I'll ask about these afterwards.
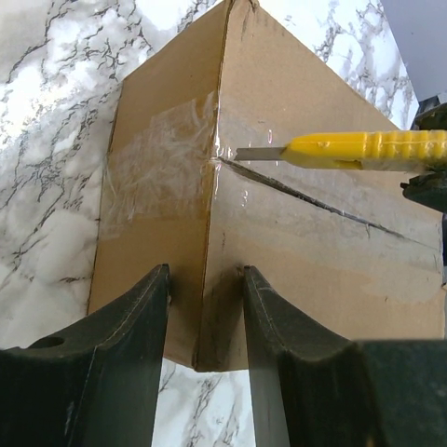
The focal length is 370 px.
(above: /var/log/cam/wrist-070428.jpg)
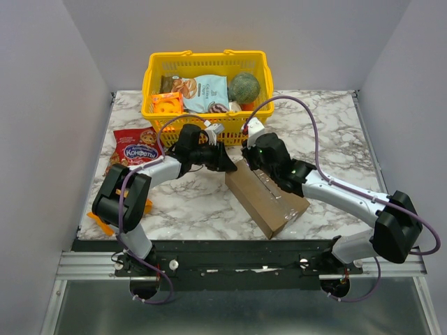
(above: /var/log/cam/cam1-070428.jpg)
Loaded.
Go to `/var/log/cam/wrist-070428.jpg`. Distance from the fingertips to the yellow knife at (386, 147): 0.082 metres.
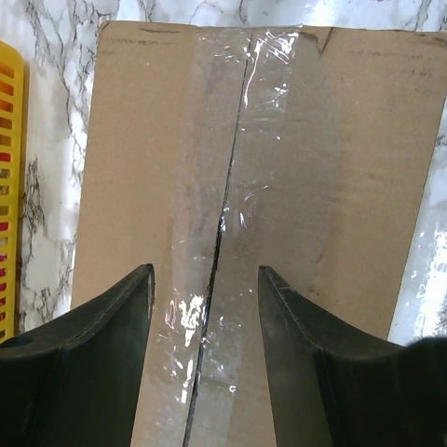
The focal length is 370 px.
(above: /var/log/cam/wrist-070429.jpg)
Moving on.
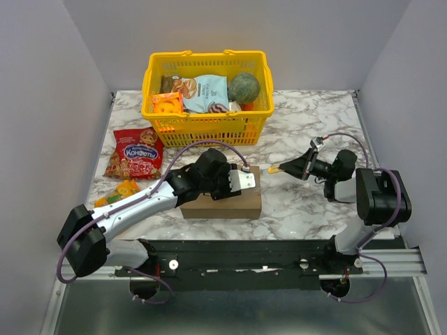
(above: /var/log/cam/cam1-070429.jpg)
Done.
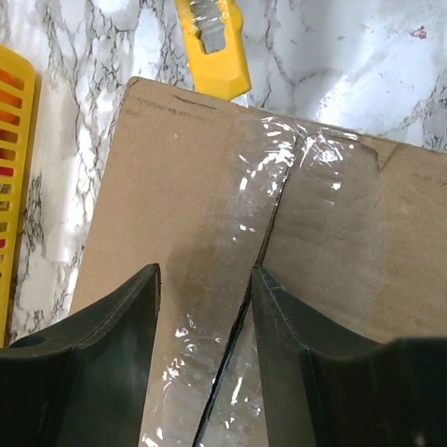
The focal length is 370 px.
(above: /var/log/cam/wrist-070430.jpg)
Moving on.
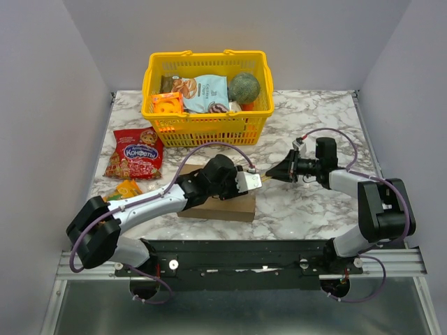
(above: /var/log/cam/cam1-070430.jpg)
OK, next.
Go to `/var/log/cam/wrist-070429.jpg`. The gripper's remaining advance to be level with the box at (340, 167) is 0.034 metres.
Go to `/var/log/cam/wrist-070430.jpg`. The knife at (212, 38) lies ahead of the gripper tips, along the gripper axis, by 0.058 metres.
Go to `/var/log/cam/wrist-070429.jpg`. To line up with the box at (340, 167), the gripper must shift right.
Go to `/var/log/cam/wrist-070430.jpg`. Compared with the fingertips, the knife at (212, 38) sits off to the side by 0.004 metres to the right.
